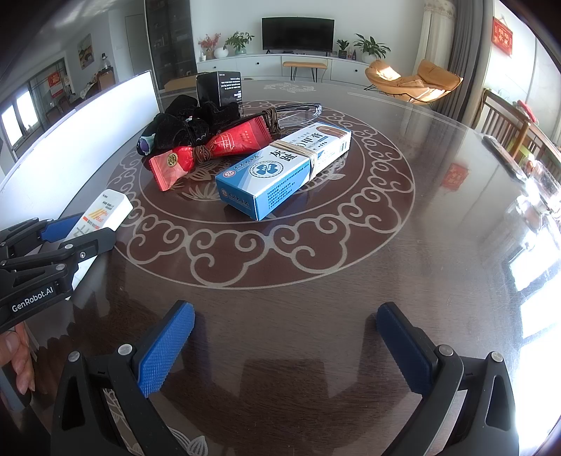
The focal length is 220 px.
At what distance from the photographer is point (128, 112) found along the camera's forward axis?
0.236 metres

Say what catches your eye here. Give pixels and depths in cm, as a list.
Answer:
- black box (218, 87): 22.5 cm
- round patterned table (315, 246): 14.0 cm

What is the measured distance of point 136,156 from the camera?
8.75 inches

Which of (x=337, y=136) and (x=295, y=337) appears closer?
(x=295, y=337)

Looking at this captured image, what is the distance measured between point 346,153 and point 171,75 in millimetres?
3668

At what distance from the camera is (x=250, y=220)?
15.3cm

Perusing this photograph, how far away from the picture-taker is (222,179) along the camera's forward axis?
139 millimetres

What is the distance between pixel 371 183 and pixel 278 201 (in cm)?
9.2

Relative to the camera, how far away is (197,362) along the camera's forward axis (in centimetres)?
9.5

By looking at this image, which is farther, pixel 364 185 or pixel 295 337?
pixel 364 185

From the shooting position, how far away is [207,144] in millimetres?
182

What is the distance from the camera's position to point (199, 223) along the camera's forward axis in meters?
0.151

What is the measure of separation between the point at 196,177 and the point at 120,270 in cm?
10.8

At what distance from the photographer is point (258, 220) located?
14.3 centimetres

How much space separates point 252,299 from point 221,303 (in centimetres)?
1.9

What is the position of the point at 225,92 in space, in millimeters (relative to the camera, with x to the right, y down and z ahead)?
(-84, -211, 246)

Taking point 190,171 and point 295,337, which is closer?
point 295,337

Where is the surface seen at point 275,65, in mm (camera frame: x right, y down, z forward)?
(-109, -2166, 2009)
